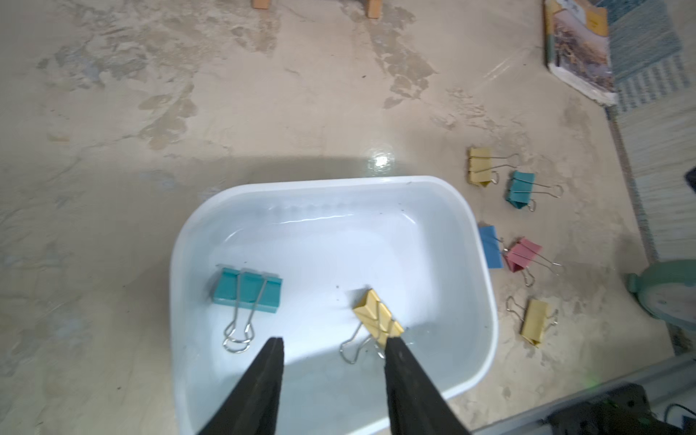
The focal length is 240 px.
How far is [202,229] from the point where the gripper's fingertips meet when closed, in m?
0.120

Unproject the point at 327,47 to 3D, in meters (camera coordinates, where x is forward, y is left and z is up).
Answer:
(0.306, 0.011, 0.193)

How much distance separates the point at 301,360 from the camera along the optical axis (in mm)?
211

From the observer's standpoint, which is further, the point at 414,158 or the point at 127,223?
the point at 414,158

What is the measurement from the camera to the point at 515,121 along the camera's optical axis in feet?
1.324

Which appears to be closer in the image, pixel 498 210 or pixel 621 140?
pixel 498 210

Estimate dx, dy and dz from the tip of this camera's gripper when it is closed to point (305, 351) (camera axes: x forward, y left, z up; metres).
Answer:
(0.118, 0.027, -0.065)

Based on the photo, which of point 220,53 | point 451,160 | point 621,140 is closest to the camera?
point 220,53

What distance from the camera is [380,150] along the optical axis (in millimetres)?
301

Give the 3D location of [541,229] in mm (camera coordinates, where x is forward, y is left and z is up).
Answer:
(374, -317, -26)

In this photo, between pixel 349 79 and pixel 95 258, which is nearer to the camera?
pixel 95 258

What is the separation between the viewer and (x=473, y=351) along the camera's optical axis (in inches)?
8.11

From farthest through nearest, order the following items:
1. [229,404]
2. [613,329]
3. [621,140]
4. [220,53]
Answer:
[621,140]
[613,329]
[220,53]
[229,404]

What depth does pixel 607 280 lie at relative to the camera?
40.2cm

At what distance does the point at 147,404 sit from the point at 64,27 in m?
0.310

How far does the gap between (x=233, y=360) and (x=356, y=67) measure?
32.8 cm

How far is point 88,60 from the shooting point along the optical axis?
21.7 centimetres

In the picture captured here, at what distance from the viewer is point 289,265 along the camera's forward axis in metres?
0.223

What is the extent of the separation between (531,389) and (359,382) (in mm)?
261

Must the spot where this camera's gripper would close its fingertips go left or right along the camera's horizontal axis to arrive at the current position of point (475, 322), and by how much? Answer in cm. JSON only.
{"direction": "right", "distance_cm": 12.4}

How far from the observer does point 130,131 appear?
217 millimetres

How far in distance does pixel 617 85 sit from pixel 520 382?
65.6 cm

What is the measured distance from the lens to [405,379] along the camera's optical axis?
0.074 metres

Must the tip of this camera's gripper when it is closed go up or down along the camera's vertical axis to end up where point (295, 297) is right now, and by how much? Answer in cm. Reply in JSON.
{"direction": "down", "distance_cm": 2.3}

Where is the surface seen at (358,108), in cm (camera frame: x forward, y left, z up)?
(30.3, -2.7, 11.9)

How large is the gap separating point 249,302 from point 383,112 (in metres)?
0.258

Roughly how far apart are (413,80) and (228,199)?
0.306m
